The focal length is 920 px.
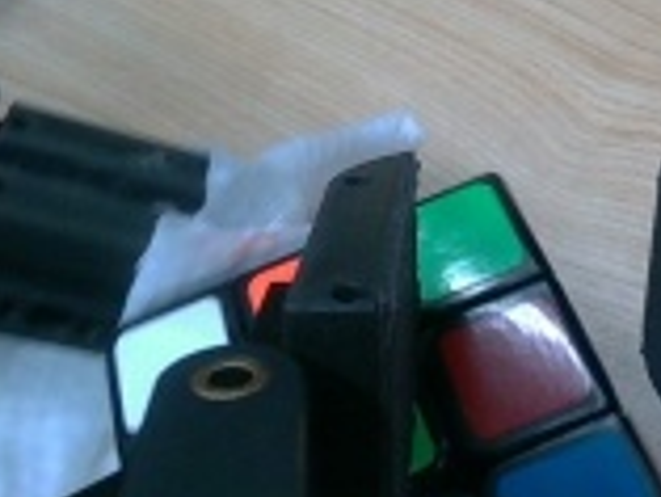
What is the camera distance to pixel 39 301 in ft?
0.41

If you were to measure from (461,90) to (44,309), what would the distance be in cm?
11.2

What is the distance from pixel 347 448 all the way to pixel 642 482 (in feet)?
0.09

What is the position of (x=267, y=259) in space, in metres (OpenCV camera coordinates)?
(-0.007, 0.001, 0.105)

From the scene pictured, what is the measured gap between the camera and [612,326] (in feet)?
0.53

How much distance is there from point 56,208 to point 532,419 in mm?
71

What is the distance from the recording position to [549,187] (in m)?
0.18

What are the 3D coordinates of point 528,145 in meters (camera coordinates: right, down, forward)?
(0.042, -0.022, 0.191)

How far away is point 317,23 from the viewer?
0.763 ft

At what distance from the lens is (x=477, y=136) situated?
19.6cm

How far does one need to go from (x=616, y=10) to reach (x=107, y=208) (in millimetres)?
135

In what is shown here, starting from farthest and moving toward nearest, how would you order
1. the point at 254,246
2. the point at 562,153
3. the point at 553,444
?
1. the point at 562,153
2. the point at 254,246
3. the point at 553,444

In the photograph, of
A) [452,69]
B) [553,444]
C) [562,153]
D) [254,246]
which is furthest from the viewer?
[452,69]

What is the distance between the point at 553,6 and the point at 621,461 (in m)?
0.16

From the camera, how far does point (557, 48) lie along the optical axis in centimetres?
20.4

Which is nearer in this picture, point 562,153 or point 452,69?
point 562,153

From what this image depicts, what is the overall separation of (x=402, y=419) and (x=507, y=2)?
16.3cm

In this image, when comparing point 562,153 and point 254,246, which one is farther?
point 562,153

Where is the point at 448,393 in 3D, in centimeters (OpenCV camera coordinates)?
(1.1, 1.4, 8.7)

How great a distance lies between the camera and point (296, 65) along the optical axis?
0.23 m

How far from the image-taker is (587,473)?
8.0cm

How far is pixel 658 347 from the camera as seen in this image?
9.2 cm
